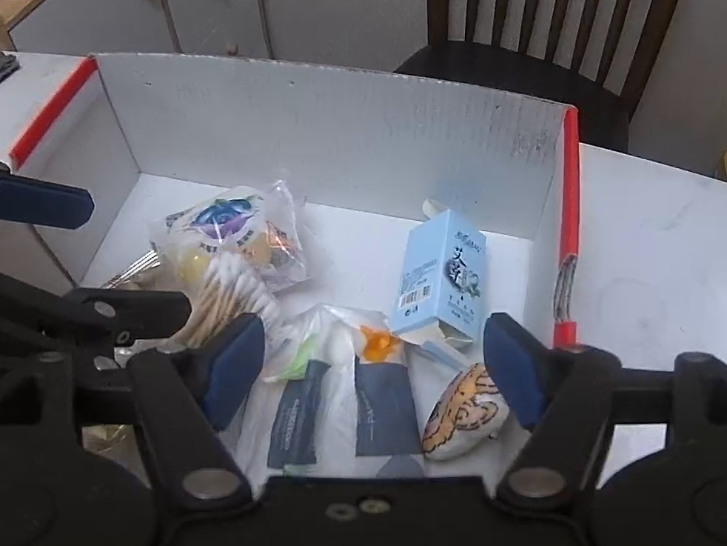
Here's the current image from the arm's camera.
Q: Would pulling the blueberry snack pack at column 233, row 227 to the right bring it closer to the centre of the photo?
A: Yes
Q: In a list sorted by increasing x-coordinate, would an object exactly at the image centre come after or before the blueberry snack pack at column 233, row 227?
A: After
